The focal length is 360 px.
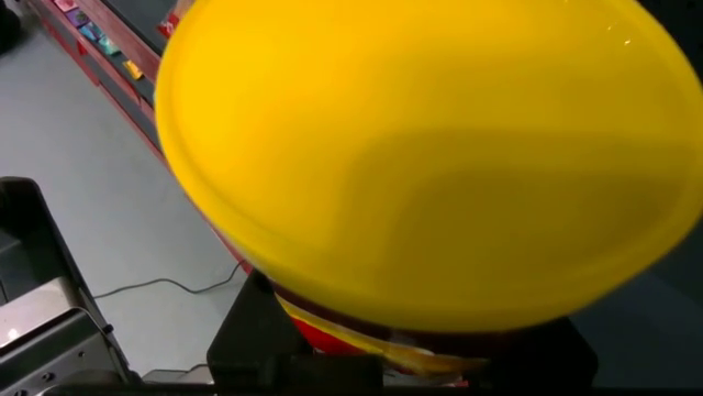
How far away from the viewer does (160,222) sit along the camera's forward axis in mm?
1373

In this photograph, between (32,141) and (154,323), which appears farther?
(32,141)

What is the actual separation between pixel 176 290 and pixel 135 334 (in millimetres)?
176

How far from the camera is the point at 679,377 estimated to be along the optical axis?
233 mm

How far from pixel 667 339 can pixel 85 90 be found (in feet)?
7.193

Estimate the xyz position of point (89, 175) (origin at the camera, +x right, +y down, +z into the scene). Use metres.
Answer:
(-1.079, -0.098, 1.498)

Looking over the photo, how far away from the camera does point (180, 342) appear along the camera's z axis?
1.158m

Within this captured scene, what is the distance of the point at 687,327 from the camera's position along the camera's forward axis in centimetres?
25.0

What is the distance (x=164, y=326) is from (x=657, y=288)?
1.291m

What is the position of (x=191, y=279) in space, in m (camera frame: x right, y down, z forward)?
(-0.547, 0.278, 1.251)

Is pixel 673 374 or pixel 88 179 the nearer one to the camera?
pixel 673 374

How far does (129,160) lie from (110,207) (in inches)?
8.80

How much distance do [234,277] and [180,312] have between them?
0.203 metres

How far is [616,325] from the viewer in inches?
9.89

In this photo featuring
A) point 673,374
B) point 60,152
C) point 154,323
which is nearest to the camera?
point 673,374

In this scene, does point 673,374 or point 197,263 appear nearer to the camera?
point 673,374

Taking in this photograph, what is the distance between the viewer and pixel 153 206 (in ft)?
4.628

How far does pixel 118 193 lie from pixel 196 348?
0.730 m

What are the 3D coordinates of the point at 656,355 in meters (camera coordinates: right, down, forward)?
(0.201, 0.103, 0.240)

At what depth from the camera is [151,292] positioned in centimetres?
124.7

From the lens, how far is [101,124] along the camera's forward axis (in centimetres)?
162.9

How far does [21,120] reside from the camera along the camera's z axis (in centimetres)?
166.5

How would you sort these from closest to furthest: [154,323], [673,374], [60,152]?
[673,374]
[154,323]
[60,152]
